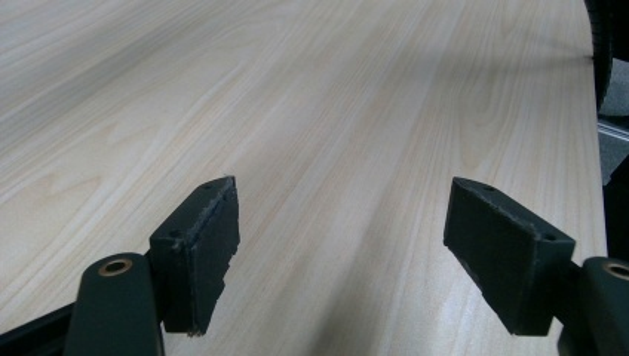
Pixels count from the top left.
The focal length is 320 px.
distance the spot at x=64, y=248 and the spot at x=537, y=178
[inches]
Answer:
approx 9.3 in
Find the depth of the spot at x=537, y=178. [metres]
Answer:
0.176 m, roughly.
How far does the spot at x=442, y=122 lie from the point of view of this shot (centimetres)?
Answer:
About 19.7 cm.
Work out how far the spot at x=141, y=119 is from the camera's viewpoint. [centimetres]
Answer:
Maybe 18.6 cm.
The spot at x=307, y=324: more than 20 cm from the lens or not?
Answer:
no
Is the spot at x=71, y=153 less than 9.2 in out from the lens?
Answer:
yes
